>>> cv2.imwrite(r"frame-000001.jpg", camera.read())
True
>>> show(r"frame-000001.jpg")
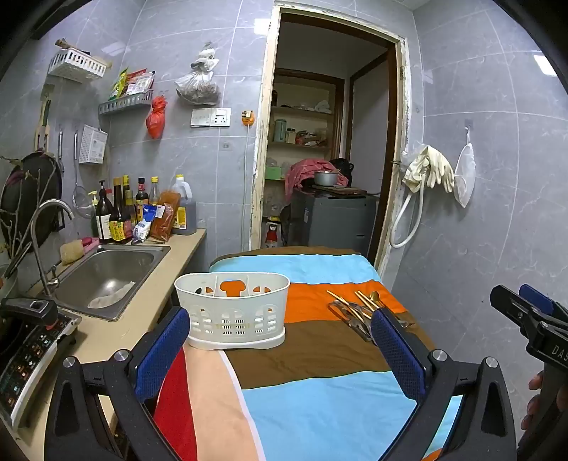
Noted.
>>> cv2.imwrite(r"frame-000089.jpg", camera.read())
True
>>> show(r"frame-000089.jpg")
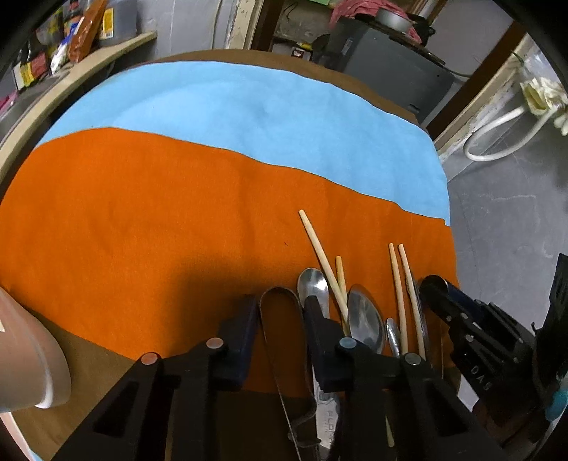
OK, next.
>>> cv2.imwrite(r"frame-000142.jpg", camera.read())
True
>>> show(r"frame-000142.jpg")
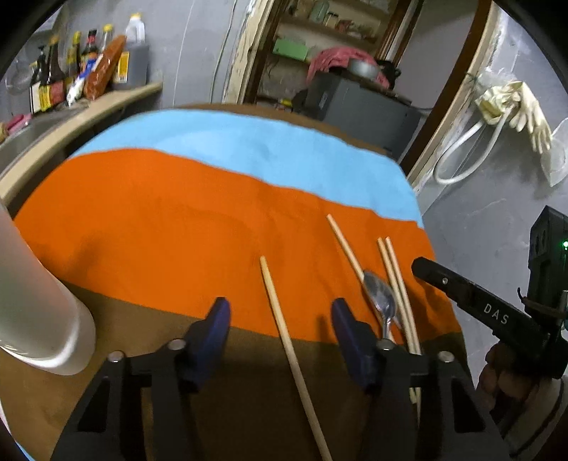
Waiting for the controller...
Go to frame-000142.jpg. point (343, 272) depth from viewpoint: 17.7cm
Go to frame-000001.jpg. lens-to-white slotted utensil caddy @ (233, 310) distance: 32.0cm
